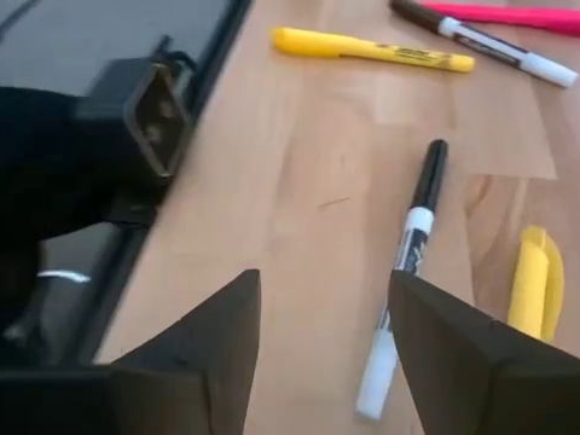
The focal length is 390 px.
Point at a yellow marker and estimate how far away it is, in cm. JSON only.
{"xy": [303, 42], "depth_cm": 25.8}
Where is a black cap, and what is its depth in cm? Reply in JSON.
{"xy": [428, 19], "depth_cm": 26.7}
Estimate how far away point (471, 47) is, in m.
0.255
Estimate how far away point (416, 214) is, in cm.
17.2
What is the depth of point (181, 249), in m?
0.184
